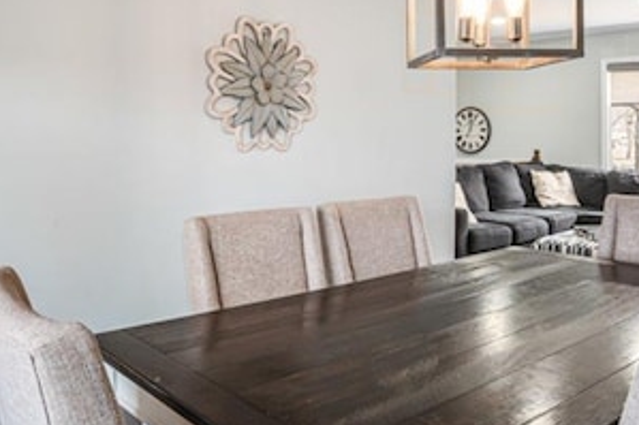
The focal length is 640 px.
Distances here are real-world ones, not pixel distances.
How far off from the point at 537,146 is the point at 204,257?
268 inches

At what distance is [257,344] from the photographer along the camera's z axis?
1.53m

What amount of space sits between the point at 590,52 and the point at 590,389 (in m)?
6.93

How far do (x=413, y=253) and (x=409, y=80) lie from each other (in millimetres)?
1292

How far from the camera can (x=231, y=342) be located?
1548 mm

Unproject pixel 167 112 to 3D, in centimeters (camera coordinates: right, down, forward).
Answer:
(-60, -40, 249)

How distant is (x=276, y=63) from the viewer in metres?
2.78

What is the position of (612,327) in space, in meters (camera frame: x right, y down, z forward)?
(0.75, 0.29, 1.68)

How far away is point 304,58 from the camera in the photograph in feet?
9.49

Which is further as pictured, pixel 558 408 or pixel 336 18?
pixel 336 18

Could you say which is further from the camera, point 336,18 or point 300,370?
point 336,18

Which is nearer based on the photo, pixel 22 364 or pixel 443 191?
pixel 22 364

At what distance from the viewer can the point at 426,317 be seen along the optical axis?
69.2 inches

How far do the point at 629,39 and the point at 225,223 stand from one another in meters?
6.58

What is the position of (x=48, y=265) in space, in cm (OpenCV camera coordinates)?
(-94, 18, 226)

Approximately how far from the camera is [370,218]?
91.8 inches

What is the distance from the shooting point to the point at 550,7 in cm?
595

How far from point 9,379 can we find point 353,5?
2.56 metres

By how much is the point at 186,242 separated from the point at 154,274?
689 millimetres

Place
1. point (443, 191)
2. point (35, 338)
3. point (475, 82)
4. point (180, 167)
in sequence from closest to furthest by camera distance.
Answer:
1. point (35, 338)
2. point (180, 167)
3. point (443, 191)
4. point (475, 82)

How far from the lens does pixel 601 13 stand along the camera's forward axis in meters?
6.22

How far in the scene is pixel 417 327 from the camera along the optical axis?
1666 millimetres

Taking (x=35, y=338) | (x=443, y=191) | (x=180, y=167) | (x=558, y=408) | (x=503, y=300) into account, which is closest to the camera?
(x=35, y=338)
